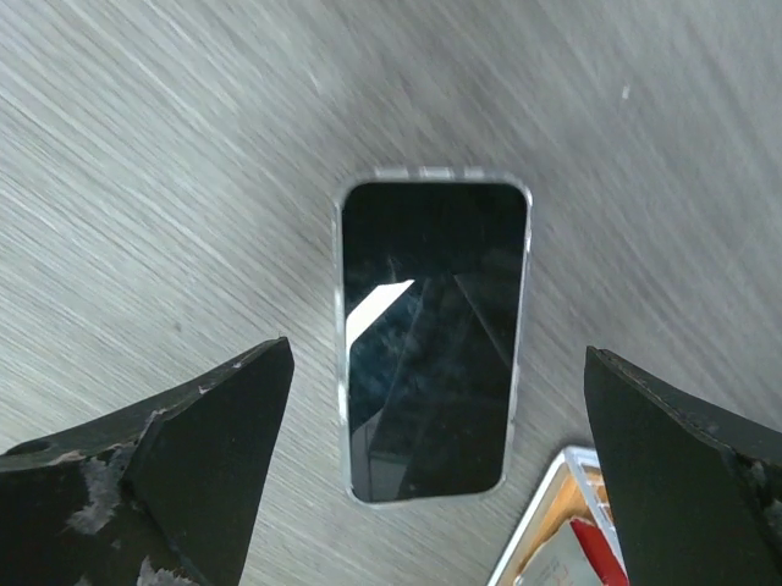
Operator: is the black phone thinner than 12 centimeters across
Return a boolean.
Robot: True
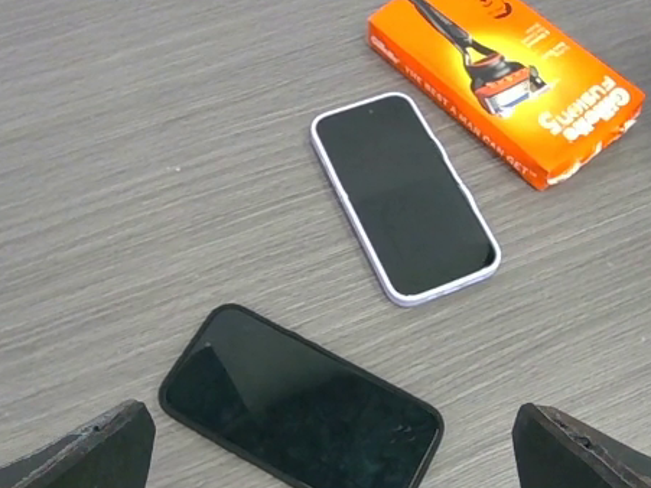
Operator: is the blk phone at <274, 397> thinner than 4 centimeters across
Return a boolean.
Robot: False
